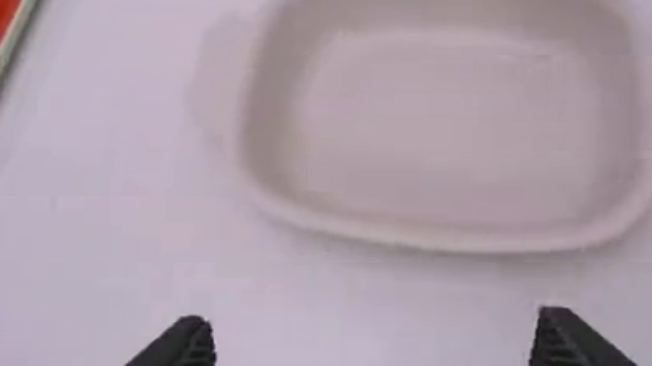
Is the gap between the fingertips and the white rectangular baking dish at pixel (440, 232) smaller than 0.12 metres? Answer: No.
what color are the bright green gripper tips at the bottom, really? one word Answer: Black
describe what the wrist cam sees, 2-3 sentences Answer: A pale, shallow rectangular dish with rounded corners sits in the upper right of a whitish surface. Two dark gripper tips poke in at the bottom edge, and part of a reddish-orange object with a pale rim shows in the top left corner. The image is fairly blurry.
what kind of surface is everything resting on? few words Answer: plain whitish flat surface
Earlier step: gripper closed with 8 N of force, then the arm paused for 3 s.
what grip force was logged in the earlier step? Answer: The logged grip force was 8 N.
